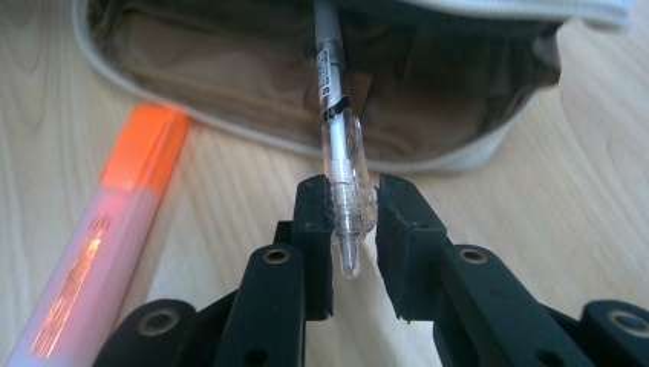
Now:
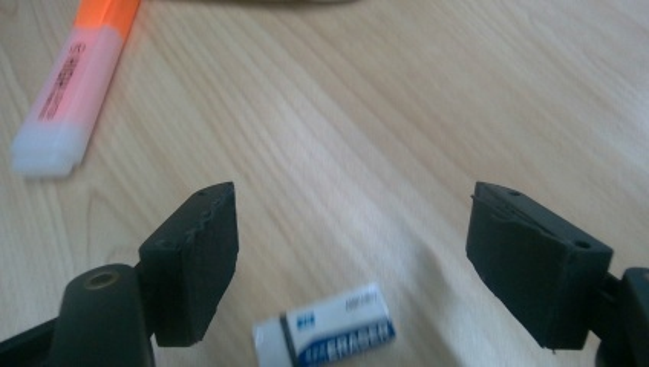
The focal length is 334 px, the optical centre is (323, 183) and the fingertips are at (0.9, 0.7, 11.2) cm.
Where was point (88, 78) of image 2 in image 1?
[104, 279]
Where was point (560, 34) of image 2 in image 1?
out of view
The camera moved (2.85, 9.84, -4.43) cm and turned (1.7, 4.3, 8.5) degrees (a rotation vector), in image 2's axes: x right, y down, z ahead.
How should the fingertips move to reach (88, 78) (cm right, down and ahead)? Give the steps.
In image 1: (104, 279)
Lens distortion: small
With the camera's turn undone = (104, 279) rotated by (-1.7, -4.3, -8.5) degrees = (83, 331)
Shift in y = 331 - 78 = 253 px
Pixels from centre = 331 - 183 = 148 px
Depth = (focal length · move down - pixels from centre · move ahead) / shift = (334 · 9.84 - 148 · (-4.43)) / 253 = (3286.56 - (-655.64)) / 253 = 3942.2 / 253 = 15.6 cm
Right of the camera ≈ -11.2 cm
Down from the camera ≈ -4.9 cm
From the fingertips = (right, down, depth) - fingertips = (-11.2, -4.9, 15.6) - (0.9, 0.7, 11.2) = (-12.1, -5.6, 4.4) cm
Between the fingers? no
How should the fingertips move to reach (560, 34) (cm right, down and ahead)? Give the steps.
In image 1: out of view, so can't triangulate
Estimated depth ≈ 17.5 cm
Right of the camera ≈ 12.6 cm
Down from the camera ≈ -7.9 cm
From the fingertips = (right, down, depth) - fingertips = (12.6, -7.9, 17.5) - (0.9, 0.7, 11.2) = (11.7, -8.6, 6.3) cm
Between the fingers? no
